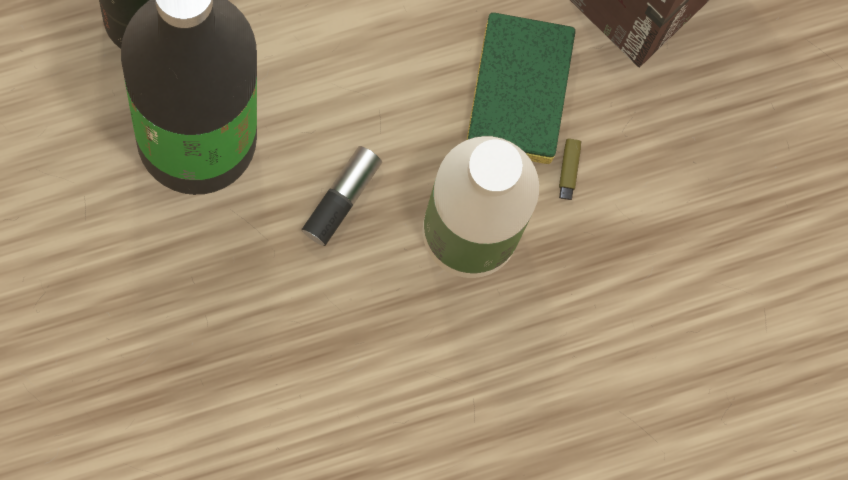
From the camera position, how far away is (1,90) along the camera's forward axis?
160.7 cm

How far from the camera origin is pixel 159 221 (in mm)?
1595

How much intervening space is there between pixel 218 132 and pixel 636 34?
289mm

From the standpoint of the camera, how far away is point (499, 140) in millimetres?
1441

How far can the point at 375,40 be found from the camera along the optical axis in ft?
5.345

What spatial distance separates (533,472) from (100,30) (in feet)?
1.283

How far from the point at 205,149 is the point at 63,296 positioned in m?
0.159

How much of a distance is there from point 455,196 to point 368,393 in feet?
0.563

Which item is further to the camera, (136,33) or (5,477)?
(5,477)

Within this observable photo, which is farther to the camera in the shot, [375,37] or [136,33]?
[375,37]

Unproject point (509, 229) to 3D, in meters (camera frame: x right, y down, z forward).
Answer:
(0.050, -0.006, 1.482)

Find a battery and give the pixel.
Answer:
[341, 195]

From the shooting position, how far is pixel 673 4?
150.5 cm

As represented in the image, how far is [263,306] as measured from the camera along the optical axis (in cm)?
158.8

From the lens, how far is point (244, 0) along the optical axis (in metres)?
1.629

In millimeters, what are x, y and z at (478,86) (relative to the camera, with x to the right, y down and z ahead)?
(34, -96, 1602)

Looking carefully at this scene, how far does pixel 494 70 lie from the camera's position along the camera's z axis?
160.5cm
